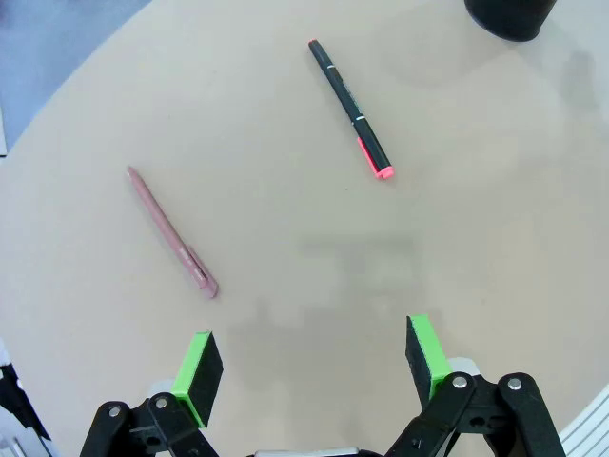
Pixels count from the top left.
The camera sees the reddish-brown pen near 172,231 at a depth of 271 millimeters.
The camera sees pixel 547,165 at a depth of 231 millimeters.
The camera sees pixel 13,277 at a depth of 305 millimeters.
The camera sees pixel 534,228 at a depth of 229 millimeters.
